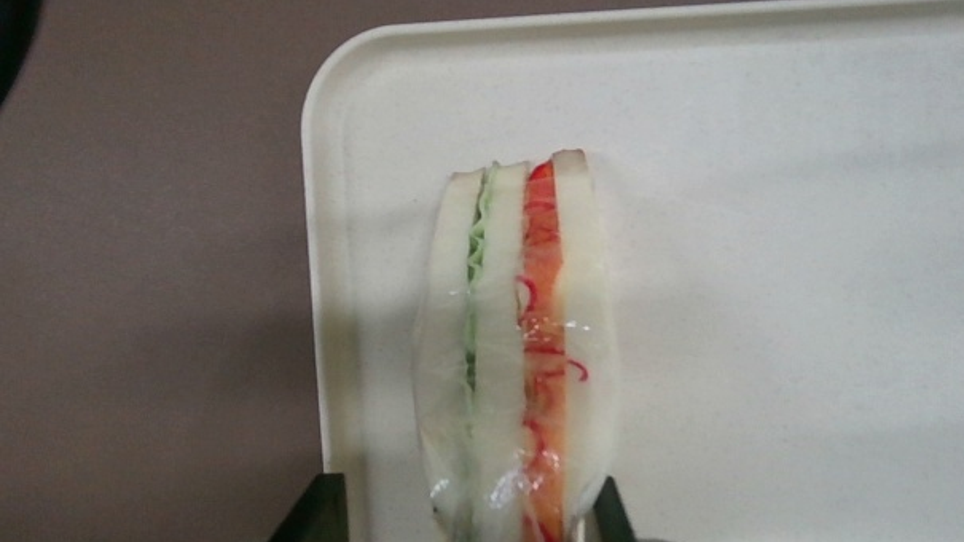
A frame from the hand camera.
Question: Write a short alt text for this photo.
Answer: A wrapped sandwich on a white tray, seen from above.

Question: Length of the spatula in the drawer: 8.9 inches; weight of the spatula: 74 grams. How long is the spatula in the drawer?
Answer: 8.9 inches

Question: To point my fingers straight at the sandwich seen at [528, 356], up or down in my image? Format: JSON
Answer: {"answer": "up"}

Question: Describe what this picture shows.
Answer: A sandwich in clear wrapping, with green and orange-red layers between white slices, lies on a white tray on a brown surface, with dark gripper tips at the bottom edge.

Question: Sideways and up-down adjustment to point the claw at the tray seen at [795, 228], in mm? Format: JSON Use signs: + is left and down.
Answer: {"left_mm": -107, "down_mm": -69}

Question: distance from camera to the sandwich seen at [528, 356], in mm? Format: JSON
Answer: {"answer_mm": 148}

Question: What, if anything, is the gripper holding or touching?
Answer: The gripper's dark tips are on either side of the lower end of the wrapped sandwich, but it's not clear whether they are touching it.

